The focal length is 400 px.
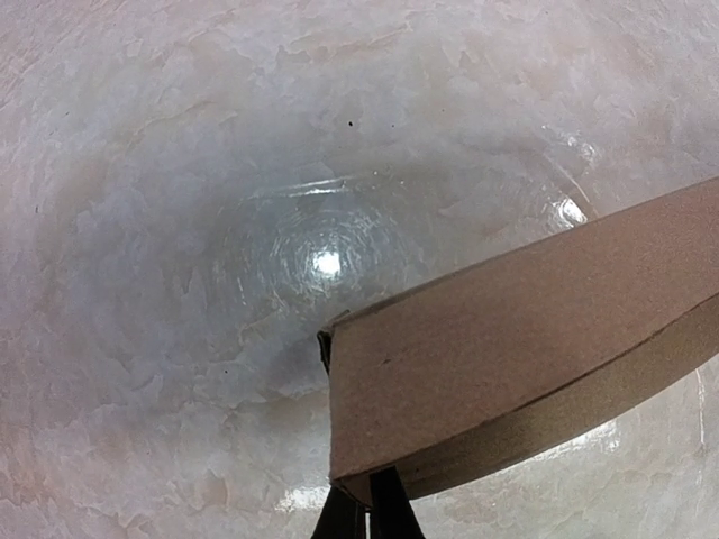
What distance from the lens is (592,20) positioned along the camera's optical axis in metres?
0.209

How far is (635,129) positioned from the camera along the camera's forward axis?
7.74 inches

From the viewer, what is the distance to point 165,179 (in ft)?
0.673

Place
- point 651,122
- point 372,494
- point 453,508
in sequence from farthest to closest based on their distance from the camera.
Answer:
point 651,122 > point 453,508 > point 372,494

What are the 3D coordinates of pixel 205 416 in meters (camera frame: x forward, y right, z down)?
(0.186, -0.081, 0.075)

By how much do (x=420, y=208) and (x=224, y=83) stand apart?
0.140 m

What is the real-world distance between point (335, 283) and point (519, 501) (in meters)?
0.150

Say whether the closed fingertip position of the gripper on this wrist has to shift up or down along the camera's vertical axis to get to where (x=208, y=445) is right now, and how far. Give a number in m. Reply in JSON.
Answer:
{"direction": "down", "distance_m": 0.041}

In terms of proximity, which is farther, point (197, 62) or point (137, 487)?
point (197, 62)

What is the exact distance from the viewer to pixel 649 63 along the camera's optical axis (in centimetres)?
20.3

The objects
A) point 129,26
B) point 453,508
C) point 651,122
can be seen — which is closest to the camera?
point 453,508

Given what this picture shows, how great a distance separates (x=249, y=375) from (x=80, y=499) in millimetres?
158

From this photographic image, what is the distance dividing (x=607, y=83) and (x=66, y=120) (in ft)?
1.218

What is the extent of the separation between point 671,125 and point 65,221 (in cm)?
40.4

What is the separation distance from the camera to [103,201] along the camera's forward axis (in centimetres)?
20.6

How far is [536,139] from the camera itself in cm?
19.8

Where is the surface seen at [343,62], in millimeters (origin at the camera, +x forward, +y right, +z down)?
(210, -10, -121)

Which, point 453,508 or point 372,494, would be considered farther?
point 453,508

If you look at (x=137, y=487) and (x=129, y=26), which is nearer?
(x=137, y=487)

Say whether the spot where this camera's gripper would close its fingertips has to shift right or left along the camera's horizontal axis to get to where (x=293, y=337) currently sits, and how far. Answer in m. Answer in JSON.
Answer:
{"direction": "left", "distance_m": 0.034}

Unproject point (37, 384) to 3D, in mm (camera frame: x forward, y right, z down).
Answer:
(192, -212, 75)

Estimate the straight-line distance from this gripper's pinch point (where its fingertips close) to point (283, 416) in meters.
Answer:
0.101

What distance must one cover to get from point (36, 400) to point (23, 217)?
12.8 cm

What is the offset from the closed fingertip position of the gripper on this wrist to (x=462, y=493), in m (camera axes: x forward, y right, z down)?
(0.080, 0.050, 0.062)

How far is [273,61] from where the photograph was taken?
0.212 meters

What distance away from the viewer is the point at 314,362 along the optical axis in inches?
7.41

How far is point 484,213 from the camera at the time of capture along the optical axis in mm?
194
